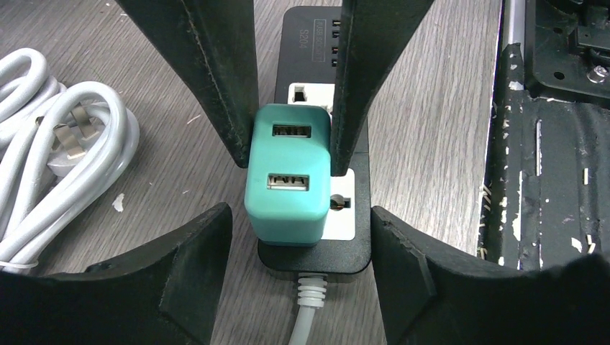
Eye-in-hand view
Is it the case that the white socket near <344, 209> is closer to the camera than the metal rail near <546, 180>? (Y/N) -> Y
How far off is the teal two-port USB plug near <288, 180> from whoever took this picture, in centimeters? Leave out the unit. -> 9.4
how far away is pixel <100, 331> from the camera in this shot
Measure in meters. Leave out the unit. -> 0.058
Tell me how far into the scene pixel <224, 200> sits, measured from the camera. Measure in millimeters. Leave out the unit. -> 171
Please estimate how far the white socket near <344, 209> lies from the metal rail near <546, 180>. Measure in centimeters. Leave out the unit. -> 12.4
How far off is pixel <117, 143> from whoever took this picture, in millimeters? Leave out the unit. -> 142
